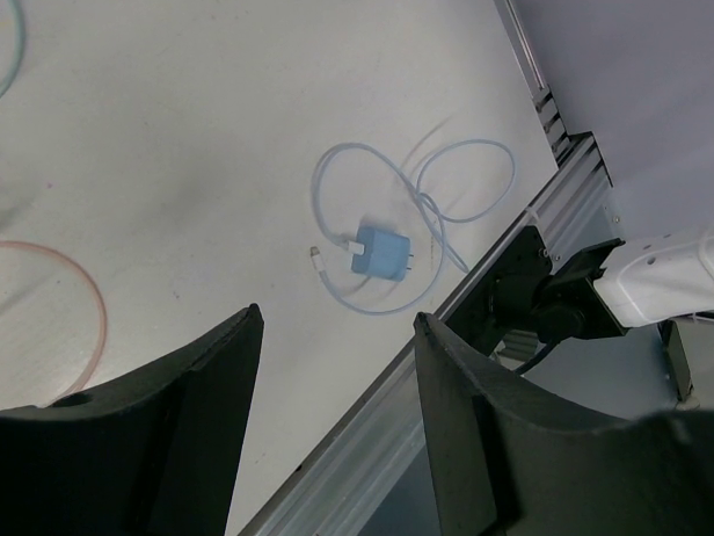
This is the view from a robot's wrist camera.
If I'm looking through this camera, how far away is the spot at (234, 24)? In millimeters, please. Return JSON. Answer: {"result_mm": 340}
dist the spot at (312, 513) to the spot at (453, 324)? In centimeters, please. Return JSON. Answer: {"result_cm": 22.4}
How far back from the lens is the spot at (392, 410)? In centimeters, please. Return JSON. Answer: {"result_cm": 44.0}
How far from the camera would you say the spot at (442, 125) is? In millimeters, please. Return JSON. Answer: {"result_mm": 465}
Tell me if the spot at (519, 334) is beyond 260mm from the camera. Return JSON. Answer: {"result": true}
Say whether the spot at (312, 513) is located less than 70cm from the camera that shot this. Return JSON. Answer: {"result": true}
